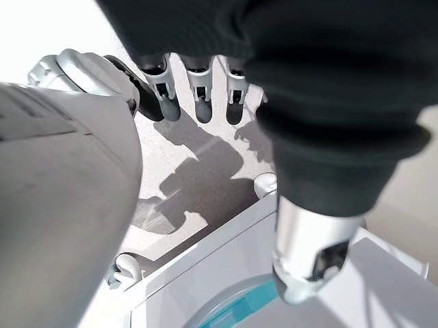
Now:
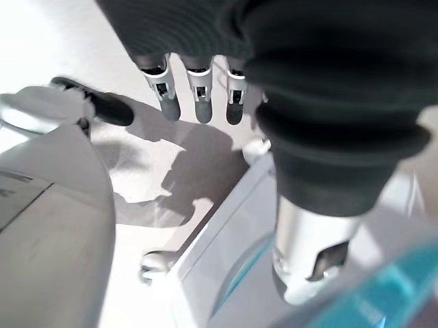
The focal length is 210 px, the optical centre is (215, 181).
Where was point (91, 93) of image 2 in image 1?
[136, 81]
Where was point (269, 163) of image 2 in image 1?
hidden
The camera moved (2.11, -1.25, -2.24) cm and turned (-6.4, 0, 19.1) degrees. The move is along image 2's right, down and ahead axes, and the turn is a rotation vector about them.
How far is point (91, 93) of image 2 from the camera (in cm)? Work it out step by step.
Match in image 1: (136, 81)
Lens distortion: small
With the camera's turn undone = (136, 81) rotated by (6.4, 0, -19.1) degrees = (98, 85)
Parallax in y = 85 - 93 = -8 px, too small to triangulate
Depth by eye ≈ 55.6 cm
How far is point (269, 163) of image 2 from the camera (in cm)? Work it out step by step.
Match in image 1: hidden, so can't triangulate
Depth by eye ≈ 69.1 cm
